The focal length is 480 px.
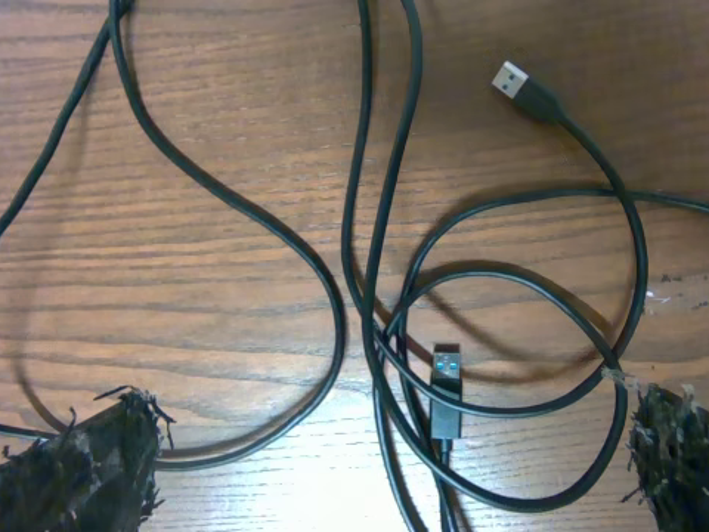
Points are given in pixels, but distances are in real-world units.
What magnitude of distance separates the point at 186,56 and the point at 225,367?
0.508ft

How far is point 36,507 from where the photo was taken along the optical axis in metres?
0.070

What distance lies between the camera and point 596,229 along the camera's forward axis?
0.214 m

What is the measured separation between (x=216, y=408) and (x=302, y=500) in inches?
2.41

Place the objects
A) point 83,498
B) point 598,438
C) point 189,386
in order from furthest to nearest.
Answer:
point 189,386 → point 598,438 → point 83,498

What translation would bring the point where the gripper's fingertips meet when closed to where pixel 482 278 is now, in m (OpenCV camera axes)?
(0.054, -0.029, 0.127)

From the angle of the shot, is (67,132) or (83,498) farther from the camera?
(67,132)

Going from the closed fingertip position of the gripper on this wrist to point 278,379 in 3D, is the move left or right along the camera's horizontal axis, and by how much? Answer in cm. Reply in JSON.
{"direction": "left", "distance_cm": 4.2}

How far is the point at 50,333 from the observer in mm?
253

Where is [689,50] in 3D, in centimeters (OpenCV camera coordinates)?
(15.2, -9.8, 20.7)

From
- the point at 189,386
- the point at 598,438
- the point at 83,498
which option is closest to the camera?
the point at 83,498

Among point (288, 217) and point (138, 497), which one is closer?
point (138, 497)

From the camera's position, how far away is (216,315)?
0.240 meters

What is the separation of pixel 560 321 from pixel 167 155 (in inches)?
8.11

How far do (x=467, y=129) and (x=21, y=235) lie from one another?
9.11 inches

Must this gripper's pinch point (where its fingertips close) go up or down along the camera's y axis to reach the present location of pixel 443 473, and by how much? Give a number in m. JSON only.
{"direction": "down", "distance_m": 0.059}

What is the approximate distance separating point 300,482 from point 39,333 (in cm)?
15.4

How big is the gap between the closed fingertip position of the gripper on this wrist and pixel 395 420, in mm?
134

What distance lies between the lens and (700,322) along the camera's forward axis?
0.207m

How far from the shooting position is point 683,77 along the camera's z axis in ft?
0.680

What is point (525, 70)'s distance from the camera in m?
0.218

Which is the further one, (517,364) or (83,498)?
(517,364)

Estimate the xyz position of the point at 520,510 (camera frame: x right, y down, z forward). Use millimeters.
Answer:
(76, 112, 214)

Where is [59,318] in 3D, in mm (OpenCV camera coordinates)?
(-150, 27, 252)

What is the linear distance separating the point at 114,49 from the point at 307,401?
0.654 feet

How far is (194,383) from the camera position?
24.2 centimetres

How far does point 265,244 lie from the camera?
237mm
